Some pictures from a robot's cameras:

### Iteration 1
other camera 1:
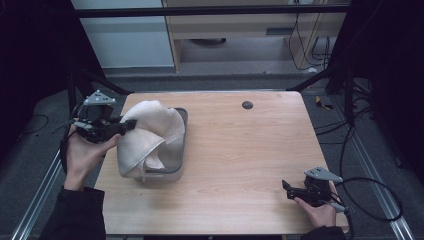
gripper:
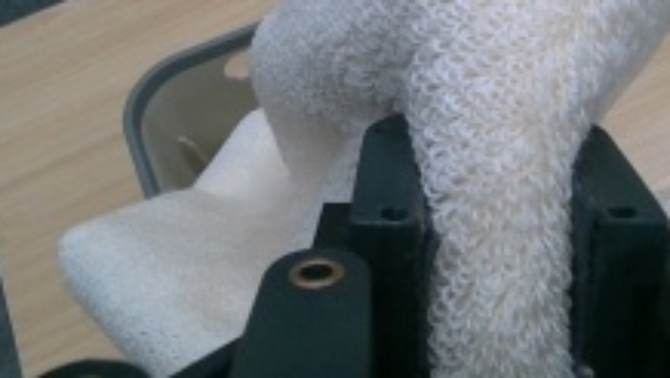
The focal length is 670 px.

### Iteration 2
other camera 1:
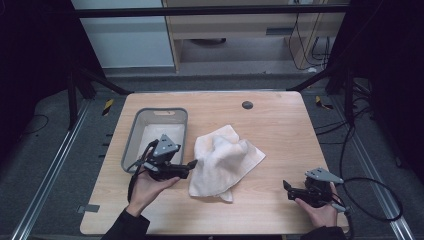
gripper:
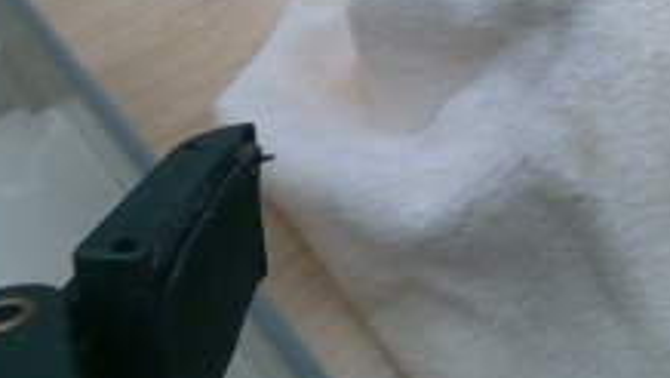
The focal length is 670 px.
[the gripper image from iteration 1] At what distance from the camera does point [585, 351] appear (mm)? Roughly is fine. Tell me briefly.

Its depth is about 76 mm.

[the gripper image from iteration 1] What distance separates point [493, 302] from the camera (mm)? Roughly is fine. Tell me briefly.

Depth: 76 mm.

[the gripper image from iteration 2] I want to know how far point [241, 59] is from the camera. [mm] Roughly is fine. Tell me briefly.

333 mm or so.

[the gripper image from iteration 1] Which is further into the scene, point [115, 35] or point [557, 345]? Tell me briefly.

Point [115, 35] lies farther out.

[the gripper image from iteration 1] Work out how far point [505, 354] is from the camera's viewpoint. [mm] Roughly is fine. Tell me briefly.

I'd estimate 75 mm.

